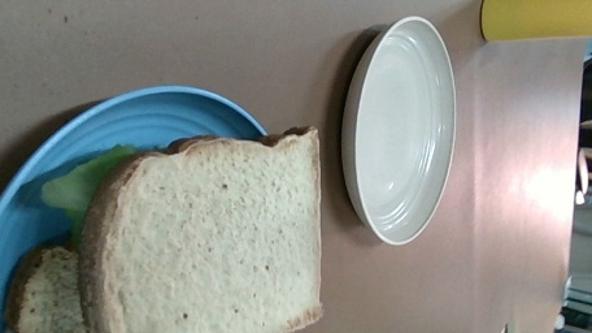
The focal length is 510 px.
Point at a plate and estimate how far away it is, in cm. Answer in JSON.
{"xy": [397, 124], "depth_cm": 46.8}
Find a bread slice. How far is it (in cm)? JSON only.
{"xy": [201, 234], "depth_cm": 21.3}
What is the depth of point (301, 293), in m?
0.250
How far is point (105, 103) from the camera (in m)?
0.218
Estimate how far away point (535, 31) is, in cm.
58.9
